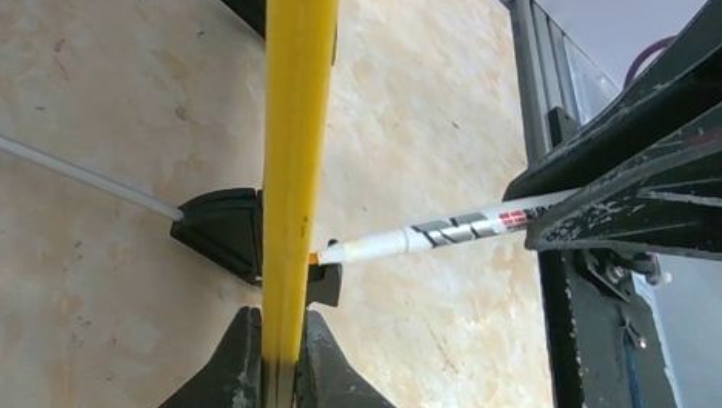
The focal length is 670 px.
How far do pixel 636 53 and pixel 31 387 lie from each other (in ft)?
2.701

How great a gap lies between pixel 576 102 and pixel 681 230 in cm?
50.0

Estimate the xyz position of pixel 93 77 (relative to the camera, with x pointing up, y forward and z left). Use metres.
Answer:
(0.051, 0.259, 0.108)

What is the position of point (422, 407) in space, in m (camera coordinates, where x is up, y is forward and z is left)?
(-0.093, 0.304, -0.027)

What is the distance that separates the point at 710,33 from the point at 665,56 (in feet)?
0.042

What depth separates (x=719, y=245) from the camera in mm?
235

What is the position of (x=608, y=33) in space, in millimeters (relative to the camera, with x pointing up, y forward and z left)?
(199, 827, -286)

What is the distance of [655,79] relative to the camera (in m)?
0.221

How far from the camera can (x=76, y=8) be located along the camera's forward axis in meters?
0.271

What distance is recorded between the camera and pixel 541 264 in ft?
1.606

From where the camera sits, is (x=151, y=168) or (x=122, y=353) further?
(x=151, y=168)

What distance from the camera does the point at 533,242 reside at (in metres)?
0.225

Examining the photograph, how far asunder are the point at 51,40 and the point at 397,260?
194mm

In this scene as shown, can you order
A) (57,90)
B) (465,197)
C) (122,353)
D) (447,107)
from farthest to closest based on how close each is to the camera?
1. (447,107)
2. (465,197)
3. (57,90)
4. (122,353)

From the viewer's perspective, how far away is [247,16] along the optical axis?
352 mm

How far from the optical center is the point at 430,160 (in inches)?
16.96

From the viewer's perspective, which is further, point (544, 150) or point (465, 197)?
point (544, 150)

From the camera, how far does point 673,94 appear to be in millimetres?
219

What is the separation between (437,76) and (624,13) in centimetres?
40.8

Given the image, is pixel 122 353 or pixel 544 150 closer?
pixel 122 353

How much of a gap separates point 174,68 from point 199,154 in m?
0.046

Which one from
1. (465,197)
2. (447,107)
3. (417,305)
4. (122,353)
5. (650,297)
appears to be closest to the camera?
(122,353)

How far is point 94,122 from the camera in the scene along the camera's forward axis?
0.248 m
